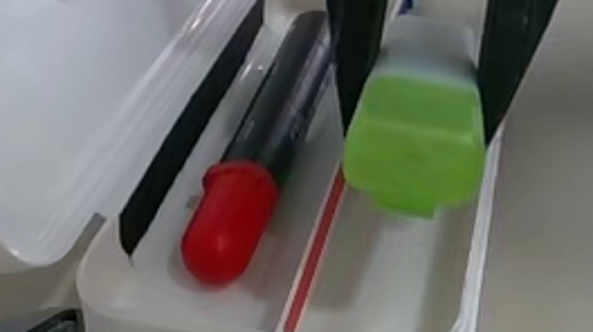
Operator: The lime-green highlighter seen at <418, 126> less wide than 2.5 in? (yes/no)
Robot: yes
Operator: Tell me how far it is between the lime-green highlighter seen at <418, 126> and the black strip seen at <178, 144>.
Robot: ~7.7 cm
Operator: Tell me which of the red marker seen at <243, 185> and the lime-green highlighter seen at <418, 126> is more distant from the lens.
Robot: the red marker
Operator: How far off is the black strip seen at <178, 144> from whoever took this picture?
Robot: ~23.2 cm
